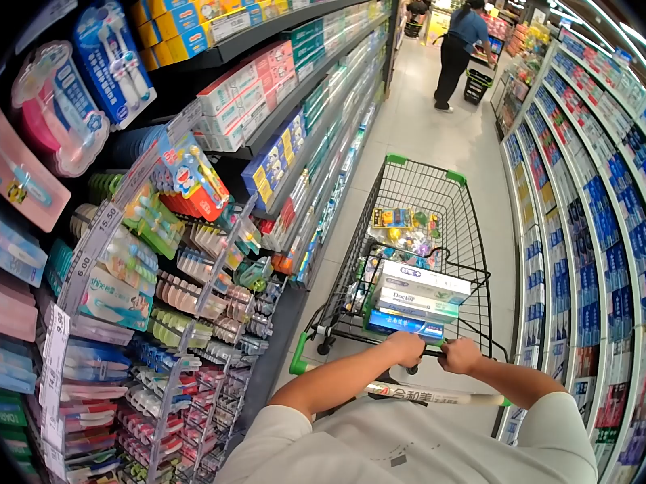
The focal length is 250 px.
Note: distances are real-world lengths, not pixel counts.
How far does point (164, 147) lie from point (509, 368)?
27.42 inches

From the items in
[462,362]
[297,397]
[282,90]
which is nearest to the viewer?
[297,397]

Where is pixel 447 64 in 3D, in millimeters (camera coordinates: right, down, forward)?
(1163, -1740, 1695)

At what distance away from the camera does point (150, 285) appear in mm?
383

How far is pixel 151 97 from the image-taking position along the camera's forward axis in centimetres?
25.6

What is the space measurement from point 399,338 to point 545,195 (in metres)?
1.70

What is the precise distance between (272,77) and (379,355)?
631mm

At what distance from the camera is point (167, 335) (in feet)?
1.47

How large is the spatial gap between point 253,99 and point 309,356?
1.21 meters

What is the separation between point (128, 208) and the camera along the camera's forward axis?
12.03 inches

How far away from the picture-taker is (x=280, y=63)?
1.533 feet

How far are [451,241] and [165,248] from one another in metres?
0.98

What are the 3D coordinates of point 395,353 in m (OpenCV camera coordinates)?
(0.140, 0.216, 0.433)

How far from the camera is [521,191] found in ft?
4.98

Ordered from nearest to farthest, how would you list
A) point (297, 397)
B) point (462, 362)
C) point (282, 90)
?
point (297, 397)
point (462, 362)
point (282, 90)

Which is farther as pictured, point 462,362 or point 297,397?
point 462,362

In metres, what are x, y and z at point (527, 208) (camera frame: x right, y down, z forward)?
(1.552, -0.279, 1.391)

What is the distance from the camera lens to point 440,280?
57.1cm

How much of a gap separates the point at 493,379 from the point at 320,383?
0.34 m

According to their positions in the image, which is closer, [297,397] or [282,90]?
[297,397]

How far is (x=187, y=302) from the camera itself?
50.1cm

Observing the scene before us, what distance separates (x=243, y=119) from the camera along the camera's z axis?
0.43 meters
